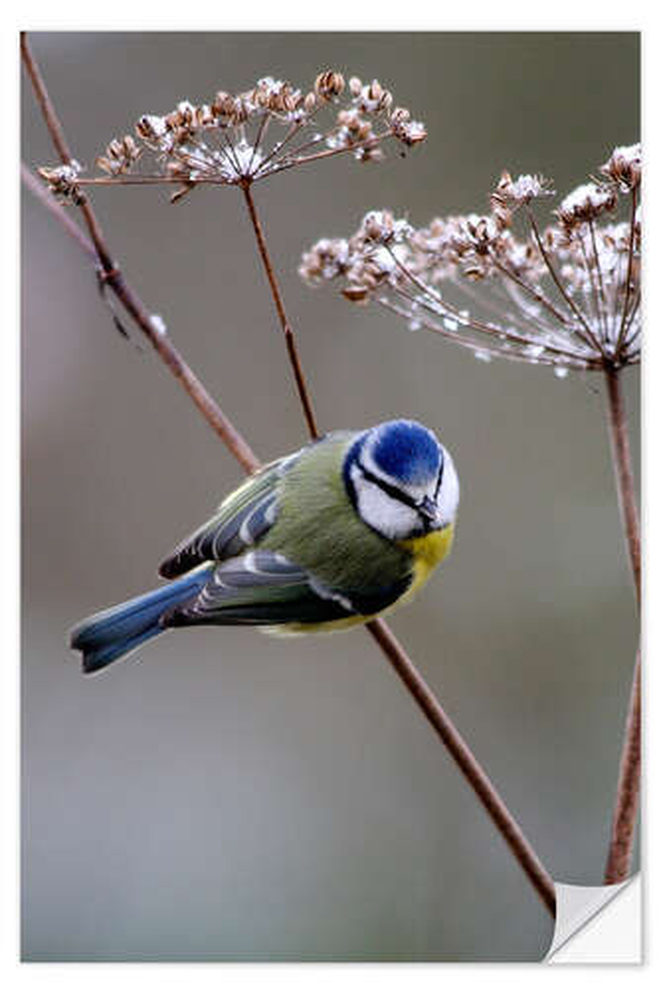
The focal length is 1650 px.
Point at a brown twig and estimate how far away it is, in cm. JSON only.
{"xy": [248, 466], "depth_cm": 43.1}
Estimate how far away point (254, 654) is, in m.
0.450
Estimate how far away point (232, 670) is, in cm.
45.2
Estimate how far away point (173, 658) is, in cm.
44.9
